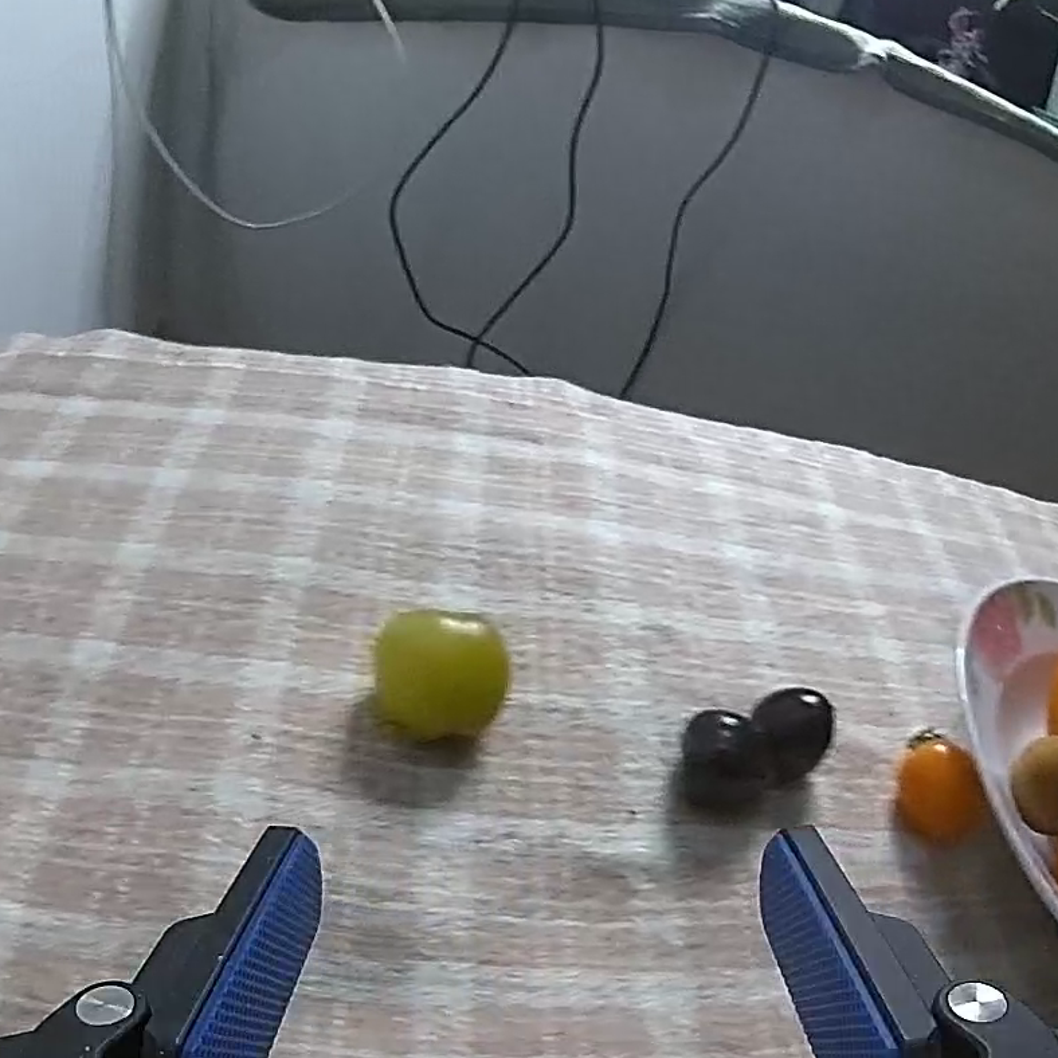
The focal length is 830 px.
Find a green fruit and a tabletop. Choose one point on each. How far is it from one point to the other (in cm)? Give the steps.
Green fruit: at (441, 670), depth ~ 18.9 cm
Tabletop: at (157, 564), depth ~ 21.8 cm
Gap in the image plane ~ 9.1 cm
Depth gap = 21.8 - 18.9 = 2.9 cm
Distance = sqrt(gap in the image plane**2 + depth gap**2) = sqrt(9.1**2 + 2.9**2) = 9.6 cm
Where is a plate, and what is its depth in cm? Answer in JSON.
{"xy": [1000, 658], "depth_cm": 23.5}
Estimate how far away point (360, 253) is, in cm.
52.5
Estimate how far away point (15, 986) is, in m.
0.129
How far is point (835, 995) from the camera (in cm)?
8.0
